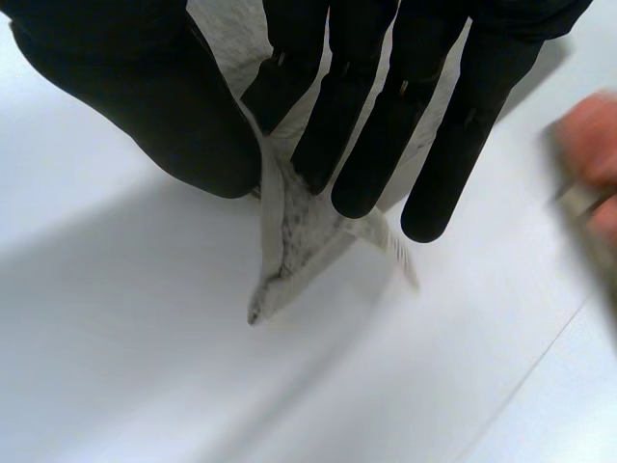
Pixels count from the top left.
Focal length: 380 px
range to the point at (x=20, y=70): 165 mm
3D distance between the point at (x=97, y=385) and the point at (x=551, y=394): 262 mm
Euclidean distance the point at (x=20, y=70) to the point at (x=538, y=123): 349 mm
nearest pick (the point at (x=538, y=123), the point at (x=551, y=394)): The point at (x=551, y=394)
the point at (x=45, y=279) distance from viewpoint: 158 mm
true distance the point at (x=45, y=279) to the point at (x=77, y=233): 22 mm
